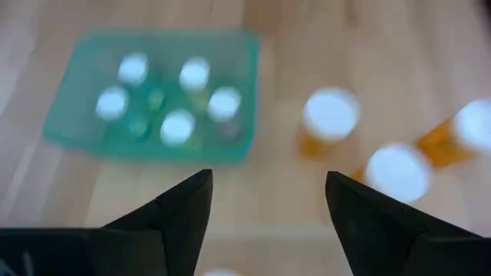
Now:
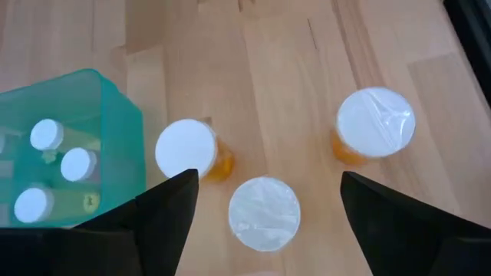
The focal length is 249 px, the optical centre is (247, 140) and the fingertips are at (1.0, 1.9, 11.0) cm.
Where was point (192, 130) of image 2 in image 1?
[337, 105]
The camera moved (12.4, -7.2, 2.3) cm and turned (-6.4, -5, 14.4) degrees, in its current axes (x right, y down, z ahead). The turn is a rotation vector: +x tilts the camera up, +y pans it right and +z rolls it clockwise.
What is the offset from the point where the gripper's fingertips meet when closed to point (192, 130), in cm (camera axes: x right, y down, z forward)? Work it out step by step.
In image 1: (337, 105)
Lens distortion: small
Corrected for the turn = (337, 105) rotated by (6.4, 5, -14.4) degrees = (349, 49)
Parallax in x = 349 - 192 = 157 px
Pixels from centre = 349 - 247 = 102 px
Depth = (focal length · move right - pixels from centre · move ahead) / parallax = (249 · 12.4 - 102 · 2.3) / 157 = (3087.6 - 234.6) / 157 = 2853 / 157 = 18.2 cm
Right of the camera = (x - centre x) · depth / focal length = (192 - 247) · 18.2 / 249 = -4.0 cm
Down from the camera = (y - centre y) · depth / focal length = (130 - 140) · 18.2 / 249 = -0.7 cm
Offset = (right, down, depth) - fingertips = (-4.0, -0.7, 18.2) - (1.0, 1.9, 11.0) = (-5.0, -2.6, 7.2) cm
Between the fingers? no
